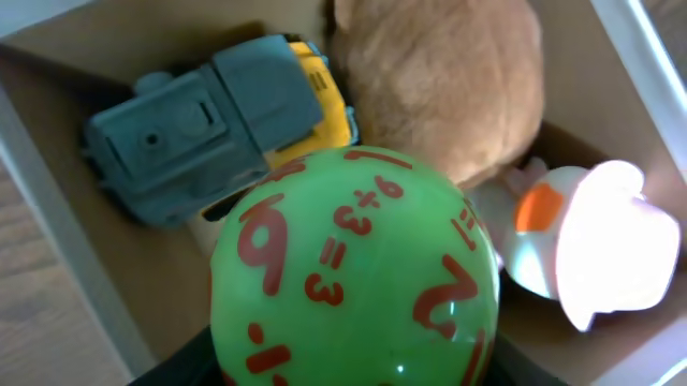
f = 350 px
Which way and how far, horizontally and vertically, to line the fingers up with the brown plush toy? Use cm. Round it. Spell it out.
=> Right: three centimetres, then up: six centimetres.
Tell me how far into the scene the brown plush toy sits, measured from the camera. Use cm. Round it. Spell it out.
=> Twelve centimetres.
